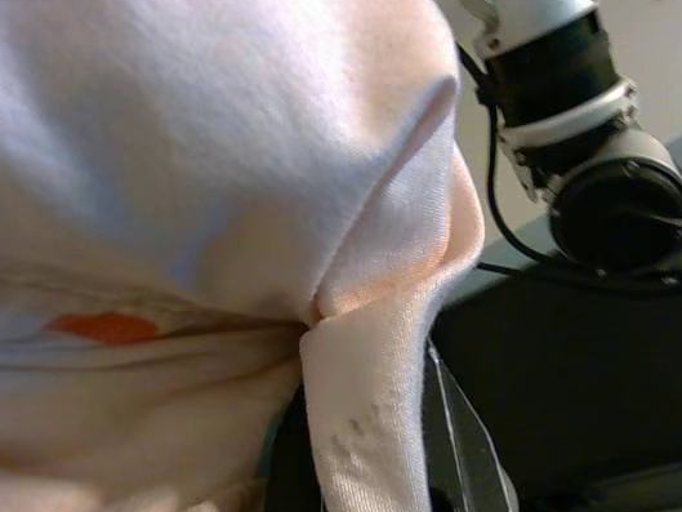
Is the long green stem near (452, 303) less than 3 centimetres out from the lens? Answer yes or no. Not found.
At which pixel can you see the pink fabric, and how far away, in centimeters? (371, 477), 6.2 centimetres
